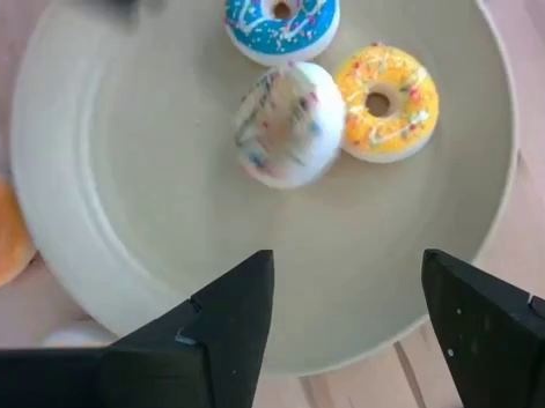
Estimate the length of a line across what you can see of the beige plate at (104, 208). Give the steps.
True size ≈ 19.1 cm
Opposite edges: (20, 188), (508, 188)
Apparent size = 508 - 20 = 488 px
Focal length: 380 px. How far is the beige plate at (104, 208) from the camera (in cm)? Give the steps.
Depth = focal length * true size / apparent size = 380 * 19.1 / 488 = 14.9 cm
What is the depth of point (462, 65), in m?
0.163
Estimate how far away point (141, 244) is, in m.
0.160
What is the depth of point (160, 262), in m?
0.159
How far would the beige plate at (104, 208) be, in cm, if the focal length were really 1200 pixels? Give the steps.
Depth = focal length * true size / apparent size = 1200 * 19.1 / 488 = 47.0 cm
